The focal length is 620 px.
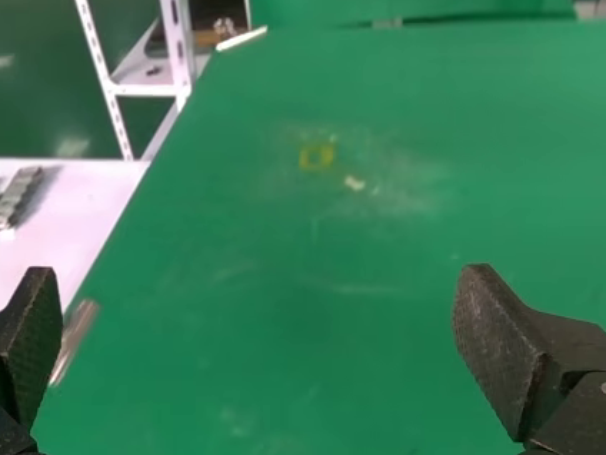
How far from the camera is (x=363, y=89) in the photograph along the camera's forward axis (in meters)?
0.680

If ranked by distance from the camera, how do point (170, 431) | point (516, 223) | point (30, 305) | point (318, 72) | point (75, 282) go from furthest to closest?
point (318, 72)
point (75, 282)
point (516, 223)
point (170, 431)
point (30, 305)

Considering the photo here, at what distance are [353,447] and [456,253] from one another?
18.6cm

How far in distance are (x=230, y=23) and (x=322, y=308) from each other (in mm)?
1464

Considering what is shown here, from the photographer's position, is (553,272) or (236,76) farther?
(236,76)

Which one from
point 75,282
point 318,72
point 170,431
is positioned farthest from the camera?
point 318,72

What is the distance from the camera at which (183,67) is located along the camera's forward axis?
711 millimetres

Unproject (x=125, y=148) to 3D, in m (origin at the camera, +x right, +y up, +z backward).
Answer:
(-0.540, 0.240, -1.831)

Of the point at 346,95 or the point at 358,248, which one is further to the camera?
the point at 346,95

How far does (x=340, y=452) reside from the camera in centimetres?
36.0

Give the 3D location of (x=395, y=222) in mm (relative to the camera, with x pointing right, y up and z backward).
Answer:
(72, 4, -519)

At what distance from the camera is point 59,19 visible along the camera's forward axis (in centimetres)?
305.7

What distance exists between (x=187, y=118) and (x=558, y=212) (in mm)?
364

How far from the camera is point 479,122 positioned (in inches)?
24.48

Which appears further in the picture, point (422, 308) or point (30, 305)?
point (422, 308)

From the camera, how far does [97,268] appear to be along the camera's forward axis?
19.05 inches

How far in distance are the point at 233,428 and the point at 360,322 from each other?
11.9 cm

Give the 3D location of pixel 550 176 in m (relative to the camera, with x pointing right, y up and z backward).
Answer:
(0.203, 0.042, -0.555)

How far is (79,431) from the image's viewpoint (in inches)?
14.34

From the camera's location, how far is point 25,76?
2591 mm

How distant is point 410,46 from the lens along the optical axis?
75.1cm

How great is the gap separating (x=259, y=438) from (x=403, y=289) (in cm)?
15.8

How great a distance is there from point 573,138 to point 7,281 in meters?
0.571
